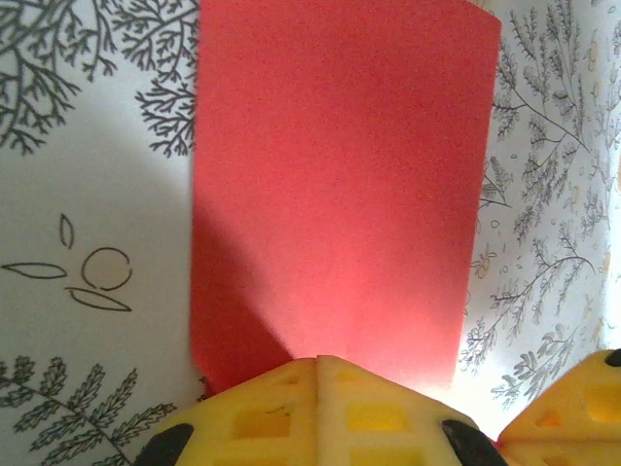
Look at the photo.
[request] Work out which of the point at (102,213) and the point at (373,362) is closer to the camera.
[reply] point at (102,213)
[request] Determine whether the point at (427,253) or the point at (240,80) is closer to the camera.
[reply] point at (240,80)
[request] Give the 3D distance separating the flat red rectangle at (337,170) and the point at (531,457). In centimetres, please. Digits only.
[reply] 8.3
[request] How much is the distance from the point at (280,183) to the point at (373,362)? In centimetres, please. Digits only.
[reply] 6.1
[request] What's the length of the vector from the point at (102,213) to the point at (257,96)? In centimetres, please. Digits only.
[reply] 3.6
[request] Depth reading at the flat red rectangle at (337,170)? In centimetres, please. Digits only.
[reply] 9.4
